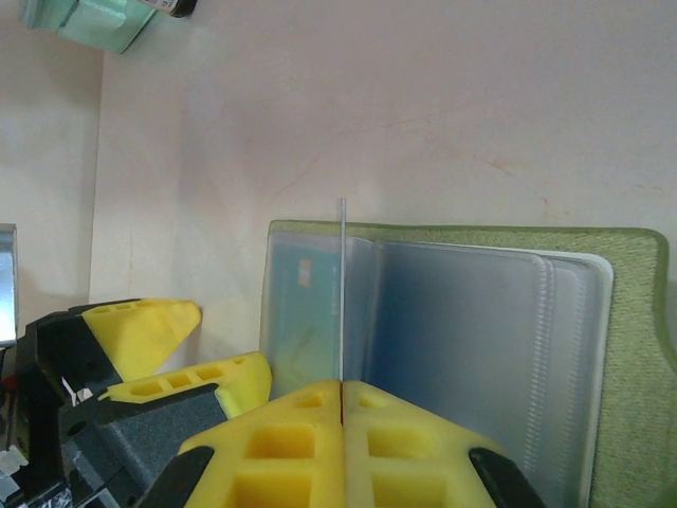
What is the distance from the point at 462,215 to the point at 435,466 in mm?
77

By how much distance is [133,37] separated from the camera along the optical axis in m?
0.406

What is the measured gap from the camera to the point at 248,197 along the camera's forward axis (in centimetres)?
22.2

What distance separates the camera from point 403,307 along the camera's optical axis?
0.130m

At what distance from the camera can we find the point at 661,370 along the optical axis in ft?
0.269

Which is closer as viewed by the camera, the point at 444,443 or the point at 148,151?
the point at 444,443

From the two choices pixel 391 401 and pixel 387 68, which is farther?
pixel 387 68

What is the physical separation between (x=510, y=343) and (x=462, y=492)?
0.185 feet

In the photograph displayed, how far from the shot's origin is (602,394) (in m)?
0.088

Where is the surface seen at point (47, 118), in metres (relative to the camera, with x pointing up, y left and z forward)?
(0.183, 0.388, 0.552)

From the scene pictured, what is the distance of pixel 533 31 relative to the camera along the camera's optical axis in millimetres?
107

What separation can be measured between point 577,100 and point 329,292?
9.2 cm

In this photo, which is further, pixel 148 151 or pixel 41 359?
pixel 148 151

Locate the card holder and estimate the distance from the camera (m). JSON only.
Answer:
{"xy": [635, 360], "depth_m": 0.085}

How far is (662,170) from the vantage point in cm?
8.5

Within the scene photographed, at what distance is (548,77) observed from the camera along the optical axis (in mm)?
103

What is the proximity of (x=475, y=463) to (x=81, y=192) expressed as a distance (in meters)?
0.655

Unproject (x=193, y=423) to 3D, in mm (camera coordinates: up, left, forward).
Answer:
(-60, 50, 145)
